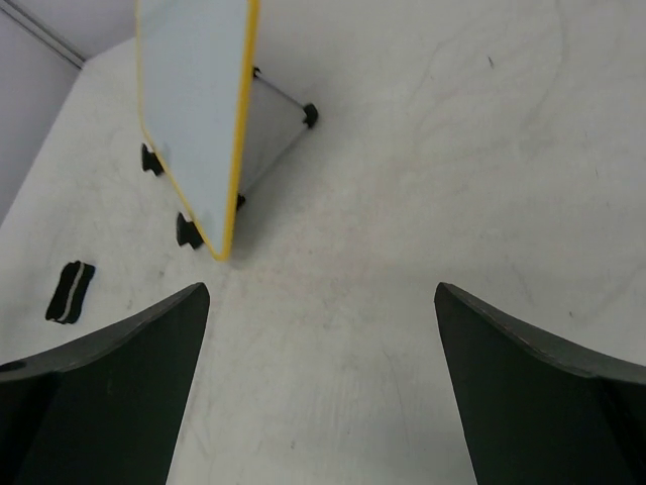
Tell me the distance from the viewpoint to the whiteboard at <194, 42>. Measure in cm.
Close to 29.9 cm.
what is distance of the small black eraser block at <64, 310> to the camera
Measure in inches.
That's 17.0 in.
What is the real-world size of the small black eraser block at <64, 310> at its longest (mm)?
Somewhere around 72 mm.
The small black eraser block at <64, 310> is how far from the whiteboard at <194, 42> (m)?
0.324 m or so.
